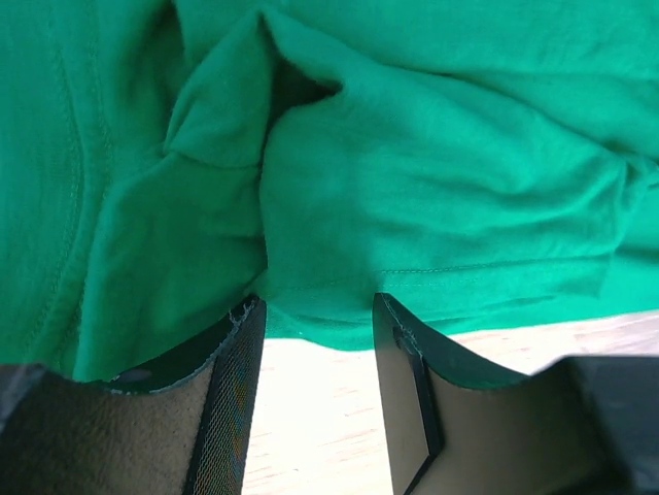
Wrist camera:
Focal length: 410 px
**Question:** Compared with the spot at pixel (309, 218), is the spot at pixel (429, 442) farther from the camera? (yes/no)
**Answer:** No.

**Question:** how far the spot at pixel (429, 442) from the spot at pixel (271, 241)
**Answer:** Approx. 84 millimetres.

**Question:** What's the z-distance of the spot at pixel (271, 241) from the camera?
**Answer:** Approx. 137 millimetres.

**Question:** Find the distance between the spot at pixel (626, 173) and the camera.
**Answer:** Approx. 191 millimetres.

**Question:** Which of these two is further from the camera: the spot at pixel (615, 195), the spot at pixel (235, 23)?
**Answer:** The spot at pixel (615, 195).

**Question:** Is it more than 50 millimetres from the camera to the spot at pixel (277, 59)? (yes/no)
**Answer:** Yes.

